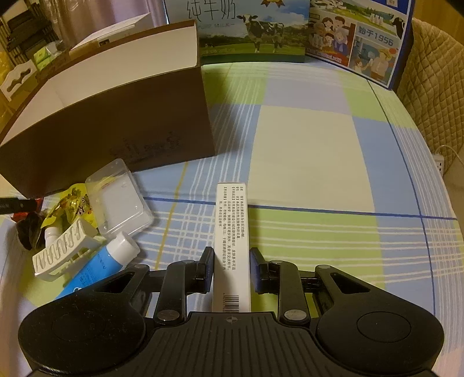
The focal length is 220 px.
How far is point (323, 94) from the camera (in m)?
0.32
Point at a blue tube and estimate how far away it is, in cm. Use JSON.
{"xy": [99, 267], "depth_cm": 17.2}
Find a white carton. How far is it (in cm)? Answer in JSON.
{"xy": [232, 232], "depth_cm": 14.0}
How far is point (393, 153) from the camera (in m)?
0.24
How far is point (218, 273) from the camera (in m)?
0.12
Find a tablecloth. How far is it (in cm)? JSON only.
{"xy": [304, 145], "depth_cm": 25.6}
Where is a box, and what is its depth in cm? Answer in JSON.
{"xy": [116, 128], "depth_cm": 19.1}
